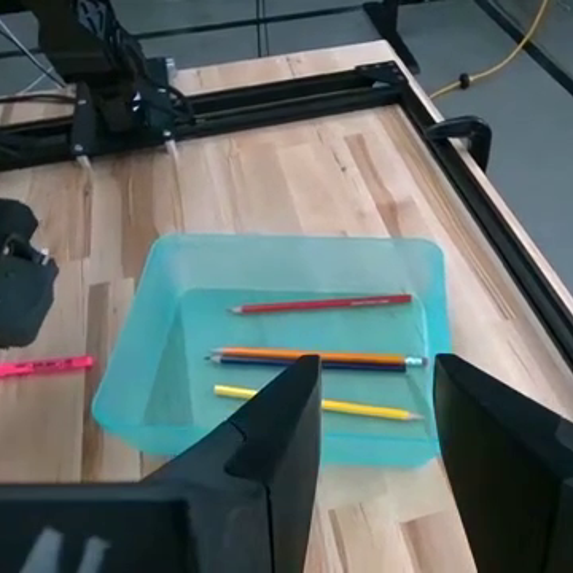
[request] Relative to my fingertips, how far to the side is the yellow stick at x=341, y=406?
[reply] left by 7mm
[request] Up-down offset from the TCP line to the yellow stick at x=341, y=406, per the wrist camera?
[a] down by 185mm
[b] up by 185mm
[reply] a
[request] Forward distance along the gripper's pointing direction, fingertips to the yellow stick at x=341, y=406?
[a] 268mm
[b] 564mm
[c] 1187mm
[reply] a
